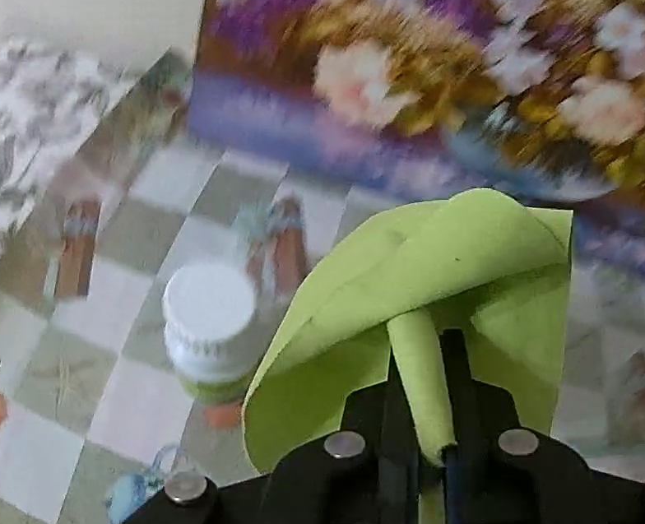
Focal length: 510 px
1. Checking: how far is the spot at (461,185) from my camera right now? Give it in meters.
0.431 m
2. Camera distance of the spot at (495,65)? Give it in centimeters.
35.7 cm
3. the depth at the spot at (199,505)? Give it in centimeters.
7.0 cm
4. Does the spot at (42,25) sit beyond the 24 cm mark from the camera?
Yes
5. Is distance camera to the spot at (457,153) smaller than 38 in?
Yes
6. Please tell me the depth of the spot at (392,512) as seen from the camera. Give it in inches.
2.8 in
